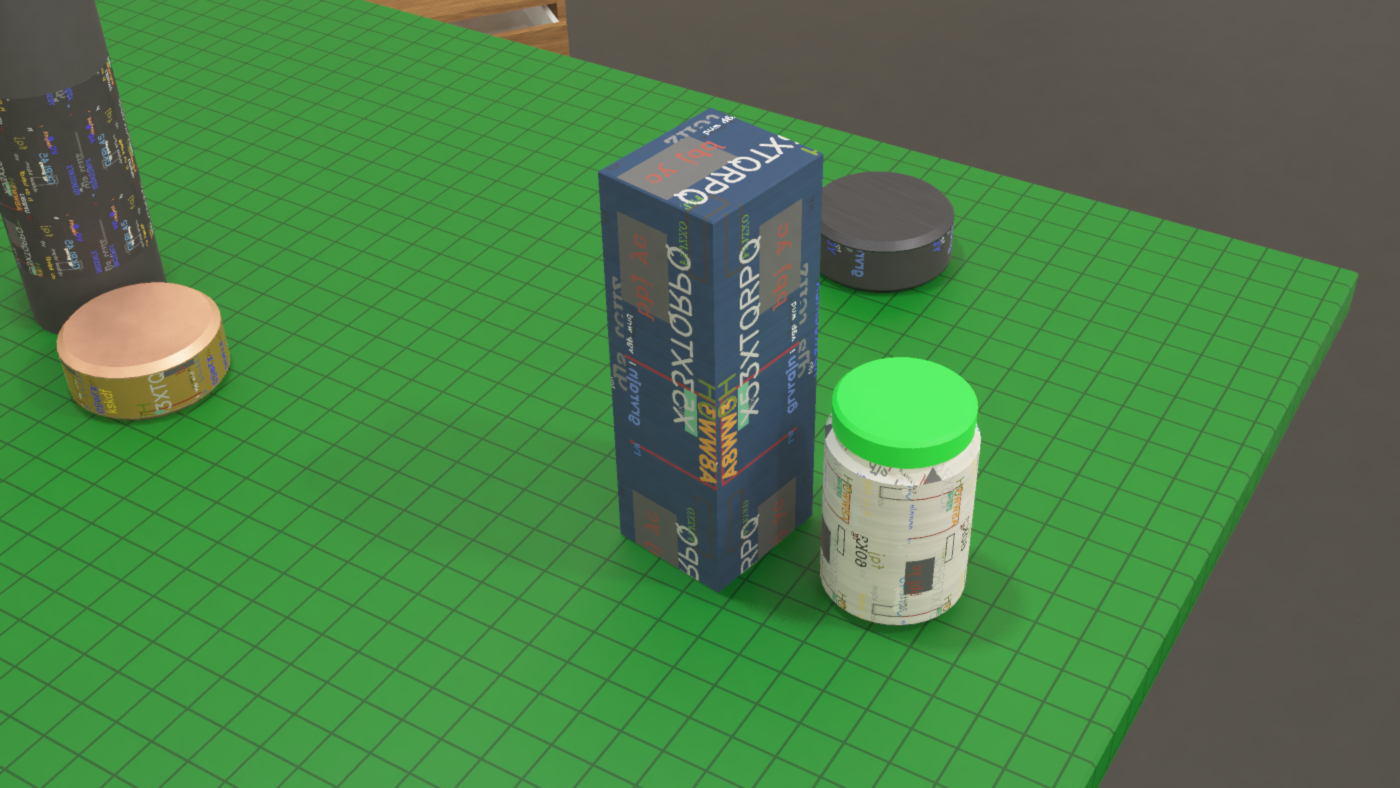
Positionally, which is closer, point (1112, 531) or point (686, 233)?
point (686, 233)

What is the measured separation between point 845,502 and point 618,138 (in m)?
0.461

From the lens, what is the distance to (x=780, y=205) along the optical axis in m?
0.694

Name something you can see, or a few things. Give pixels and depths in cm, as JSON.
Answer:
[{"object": "can", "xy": [884, 232], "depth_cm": 96.2}, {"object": "box", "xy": [713, 340], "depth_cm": 69.7}]

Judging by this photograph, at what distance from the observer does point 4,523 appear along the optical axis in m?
0.834

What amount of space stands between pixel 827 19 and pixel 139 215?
8.120 feet

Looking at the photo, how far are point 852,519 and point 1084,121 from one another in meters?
2.349

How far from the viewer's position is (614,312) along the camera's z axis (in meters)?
0.734

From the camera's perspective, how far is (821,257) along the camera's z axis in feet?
3.211

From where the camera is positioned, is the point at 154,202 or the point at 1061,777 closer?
the point at 1061,777

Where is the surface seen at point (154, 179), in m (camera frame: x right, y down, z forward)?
(-0.350, -0.138, 1.090)

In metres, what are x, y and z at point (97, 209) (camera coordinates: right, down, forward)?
(-0.324, -0.099, 0.914)

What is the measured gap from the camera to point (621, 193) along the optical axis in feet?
2.268

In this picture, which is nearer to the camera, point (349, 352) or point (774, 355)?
point (774, 355)

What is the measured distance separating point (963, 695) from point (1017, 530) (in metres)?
0.111

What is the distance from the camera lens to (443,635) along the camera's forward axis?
76.9cm

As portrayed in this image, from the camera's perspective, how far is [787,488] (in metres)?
0.797

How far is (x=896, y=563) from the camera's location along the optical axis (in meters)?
0.738
